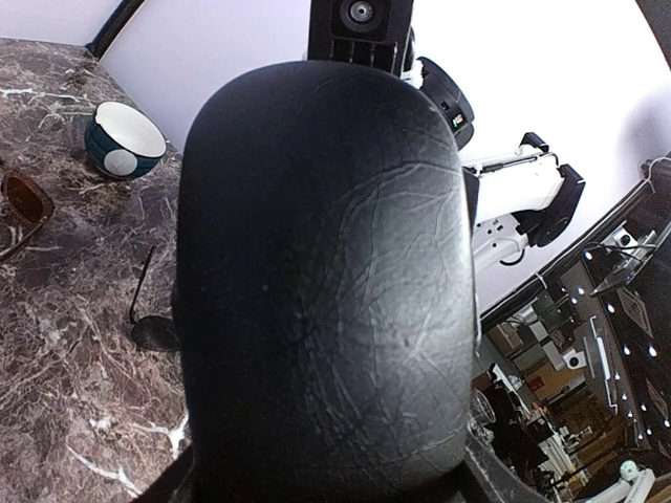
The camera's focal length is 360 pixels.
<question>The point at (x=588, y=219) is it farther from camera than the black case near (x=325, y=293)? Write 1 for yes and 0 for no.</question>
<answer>1</answer>
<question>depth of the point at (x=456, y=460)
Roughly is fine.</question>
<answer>It's roughly 6 cm from the lens.</answer>
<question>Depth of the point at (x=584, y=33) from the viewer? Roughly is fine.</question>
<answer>It's roughly 49 cm from the lens.</answer>
